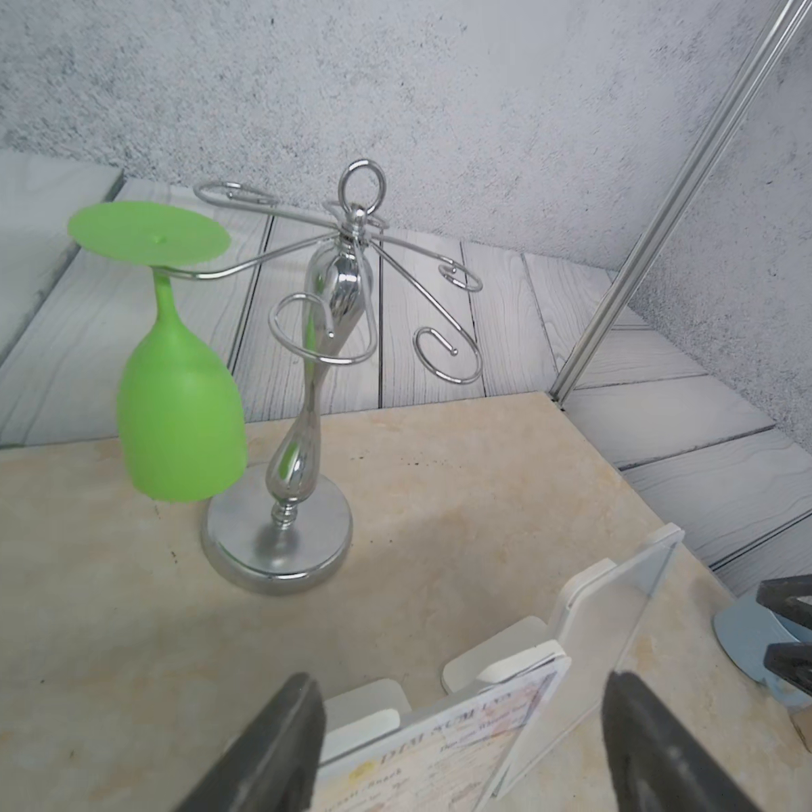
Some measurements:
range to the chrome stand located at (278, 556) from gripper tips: 38 cm
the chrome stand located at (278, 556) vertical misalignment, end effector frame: 21 cm down
